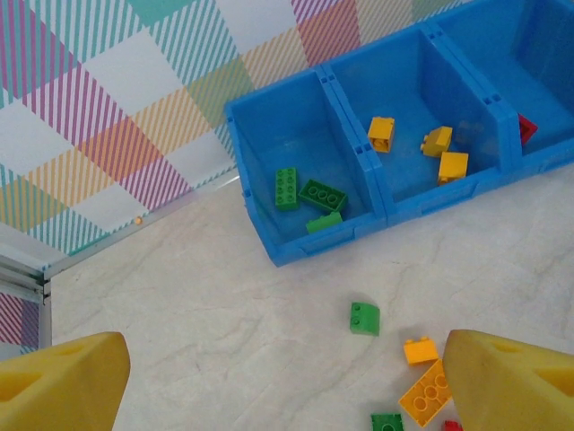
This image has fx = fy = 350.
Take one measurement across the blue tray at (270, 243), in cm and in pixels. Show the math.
Actual span ≈ 24.8 cm
Opposite edges: (385, 38), (446, 207)
Apparent span = √((446 − 385)² + (207 − 38)²) = 180 px
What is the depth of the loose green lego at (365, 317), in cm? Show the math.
Actual span ≈ 3.6 cm
Opposite edges: (365, 302), (365, 334)
Apparent span = 334 − 302 = 32 px
Depth = focal length × actual span ÷ apparent span = 350 × 3.6 ÷ 32 = 39.4 cm
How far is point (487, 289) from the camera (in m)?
0.41
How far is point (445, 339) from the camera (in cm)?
39.4
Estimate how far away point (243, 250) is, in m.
0.52
